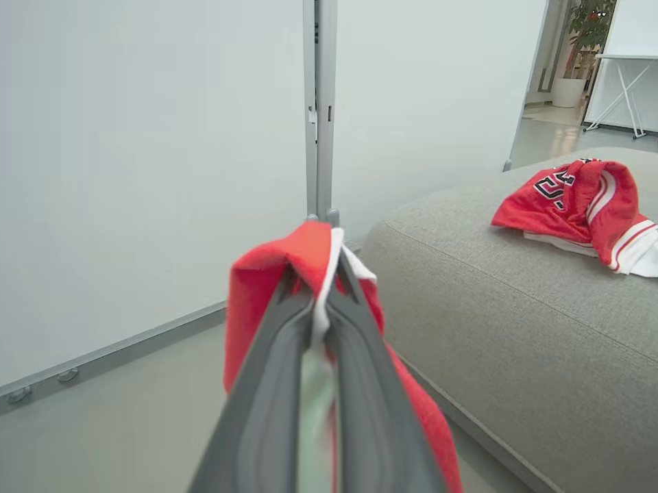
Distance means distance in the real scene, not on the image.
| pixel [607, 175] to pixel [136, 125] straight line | 0.685 m |
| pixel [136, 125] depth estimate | 0.530 m |
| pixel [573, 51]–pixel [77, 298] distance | 5.037 m |
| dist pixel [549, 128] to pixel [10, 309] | 4.132 m |
